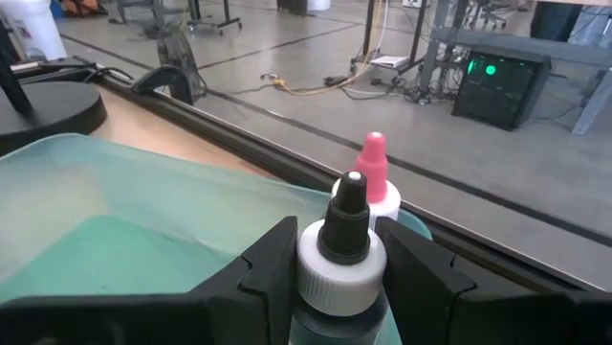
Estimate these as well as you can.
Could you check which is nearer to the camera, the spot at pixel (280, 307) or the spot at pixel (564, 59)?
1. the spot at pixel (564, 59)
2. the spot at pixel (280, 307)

2. the spot at pixel (280, 307)

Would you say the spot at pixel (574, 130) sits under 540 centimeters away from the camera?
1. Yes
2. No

1. Yes

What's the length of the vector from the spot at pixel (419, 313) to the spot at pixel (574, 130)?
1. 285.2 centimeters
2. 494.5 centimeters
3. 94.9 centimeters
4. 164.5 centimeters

1. 285.2 centimeters

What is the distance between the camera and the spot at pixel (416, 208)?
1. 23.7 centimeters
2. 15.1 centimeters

1. 23.7 centimeters

